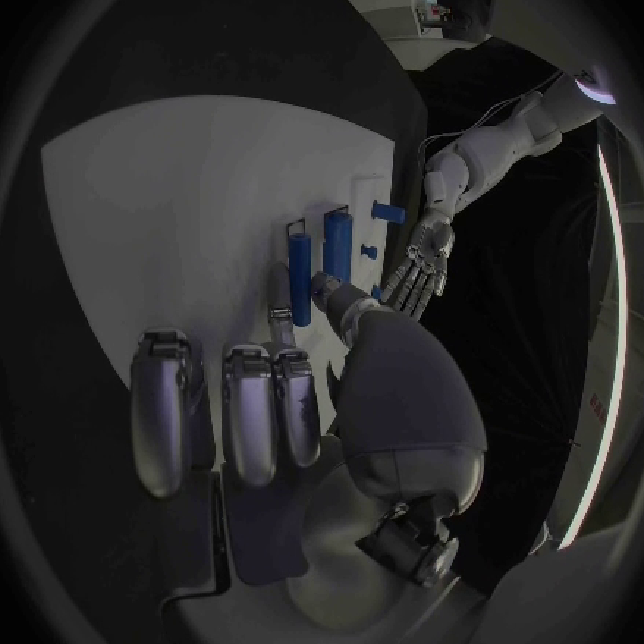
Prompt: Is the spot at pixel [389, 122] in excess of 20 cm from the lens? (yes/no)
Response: Yes.

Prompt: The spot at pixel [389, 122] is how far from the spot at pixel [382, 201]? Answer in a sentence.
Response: The segment joining the spot at pixel [382, 201] and the spot at pixel [389, 122] has a length of 11.1 cm.

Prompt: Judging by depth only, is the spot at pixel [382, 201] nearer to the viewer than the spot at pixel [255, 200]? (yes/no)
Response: No.

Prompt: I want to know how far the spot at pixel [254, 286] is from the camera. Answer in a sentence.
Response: The camera is separated from the spot at pixel [254, 286] by 12.9 cm.

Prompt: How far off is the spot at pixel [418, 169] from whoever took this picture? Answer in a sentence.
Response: The spot at pixel [418, 169] appears at a camera distance of 49.3 cm.

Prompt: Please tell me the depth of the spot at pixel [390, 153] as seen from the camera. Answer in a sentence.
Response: Along the camera's viewing axis, the spot at pixel [390, 153] is 27.2 cm out.

